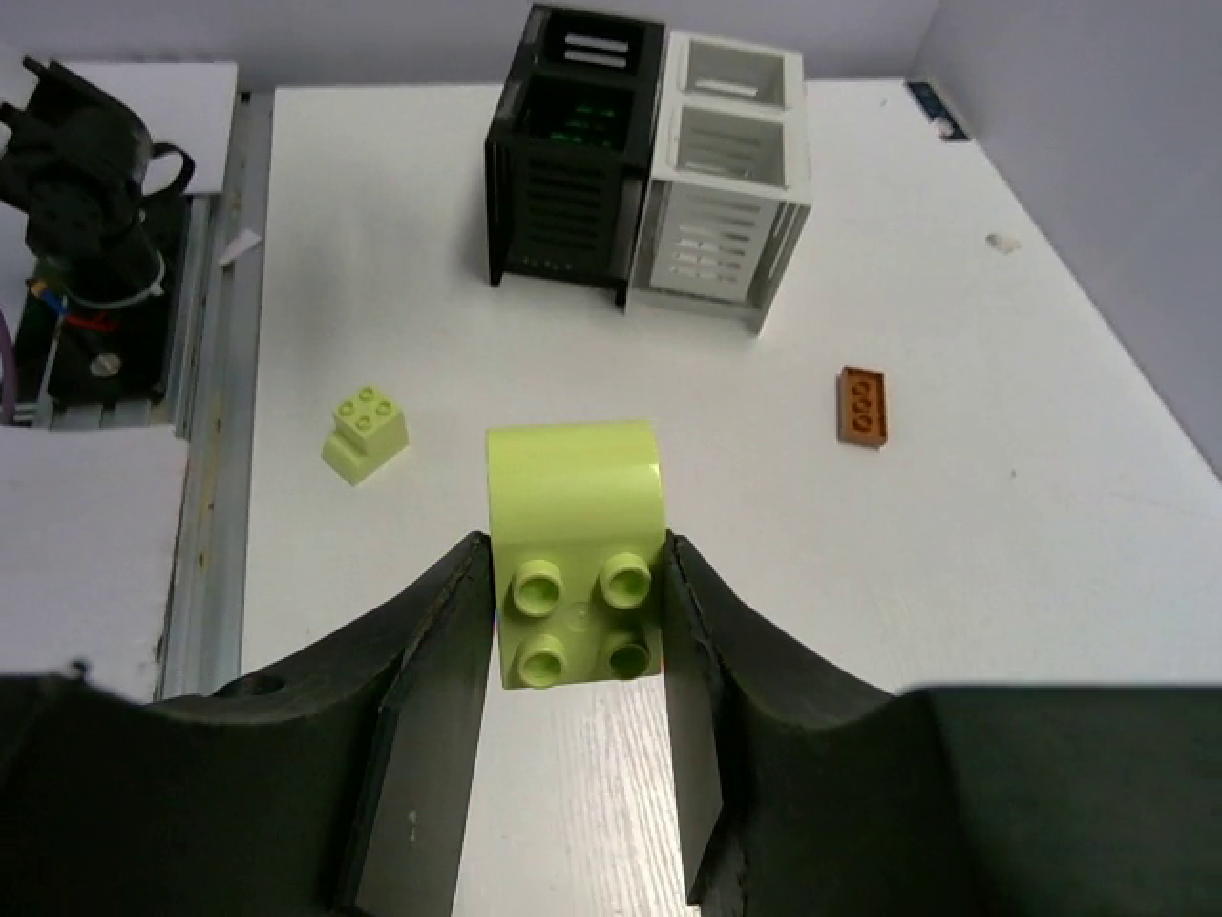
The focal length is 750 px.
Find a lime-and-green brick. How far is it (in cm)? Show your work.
Position in the image: (575, 491)
Endpoints: (571, 424), (588, 681)
Apparent span = sqrt((588 - 571)**2 + (681 - 424)**2) = 258 px
True span ~ 4.9 cm
Distance from the camera = focal length * true span / apparent span = 750 * 4.9 / 258 = 14.2 cm
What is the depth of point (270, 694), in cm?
7.2
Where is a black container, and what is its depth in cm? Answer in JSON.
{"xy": [596, 113], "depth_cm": 55.3}
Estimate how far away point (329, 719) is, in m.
0.062
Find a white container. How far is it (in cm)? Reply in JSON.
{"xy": [728, 201], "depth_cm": 49.9}
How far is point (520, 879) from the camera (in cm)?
37.7
